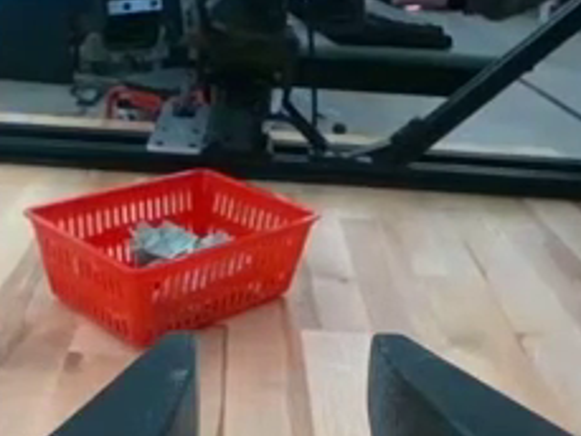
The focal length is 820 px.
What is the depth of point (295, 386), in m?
0.42
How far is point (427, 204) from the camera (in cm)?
64.3
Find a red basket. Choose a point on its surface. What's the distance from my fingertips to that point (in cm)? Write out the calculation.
Where the fingertips would meet: at (288, 369), depth ≈ 11.0 cm
Red basket: at (145, 302), depth ≈ 42.5 cm
Ahead = object depth − fingertip depth = 42.5 − 11.0 = 31.5 cm
Right of the fingertips ≈ -4.4 cm
Down from the fingertips ≈ 2.1 cm
Distance = √(ahead² + right² + down²) = √(31.5² + (-4.4)² + 2.1²) = 31.9 cm
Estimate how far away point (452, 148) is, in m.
0.73
